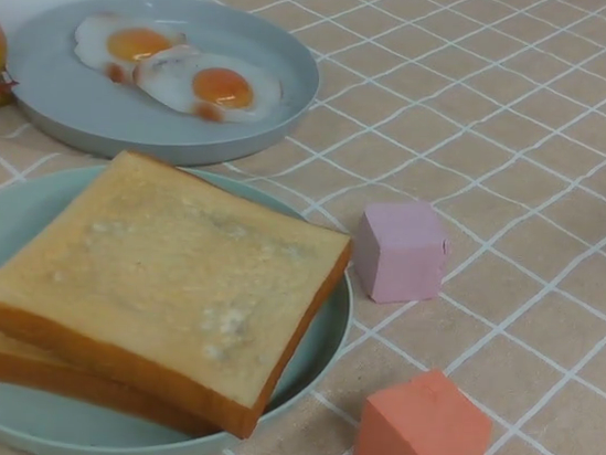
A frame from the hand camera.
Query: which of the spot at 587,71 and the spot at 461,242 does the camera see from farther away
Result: That would be the spot at 587,71.
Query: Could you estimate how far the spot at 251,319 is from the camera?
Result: Around 42.4 cm.
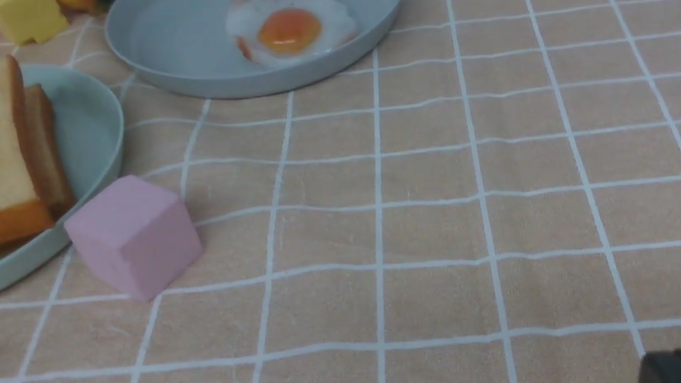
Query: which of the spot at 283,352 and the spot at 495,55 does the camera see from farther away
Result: That would be the spot at 495,55.
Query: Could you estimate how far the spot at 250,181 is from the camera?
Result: Around 37.6 cm.
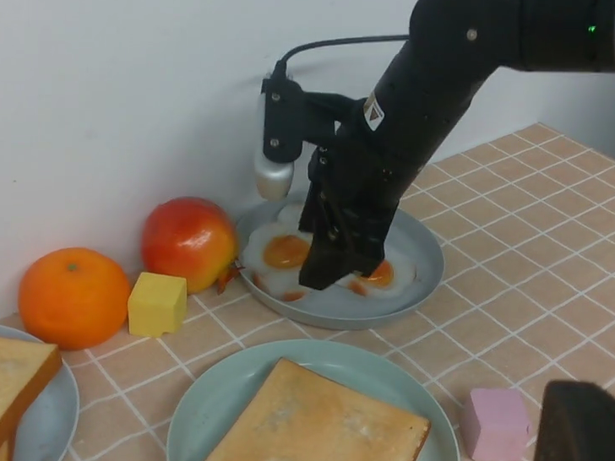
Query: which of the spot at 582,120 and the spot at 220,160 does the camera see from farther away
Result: That would be the spot at 582,120.
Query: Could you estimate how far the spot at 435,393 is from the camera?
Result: Around 58.4 cm.
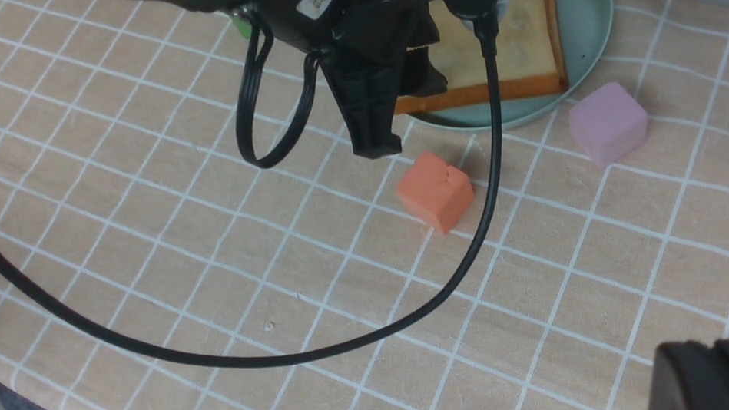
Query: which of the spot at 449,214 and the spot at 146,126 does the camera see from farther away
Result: That would be the spot at 146,126.
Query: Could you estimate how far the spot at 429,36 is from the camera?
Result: Around 40.2 cm.
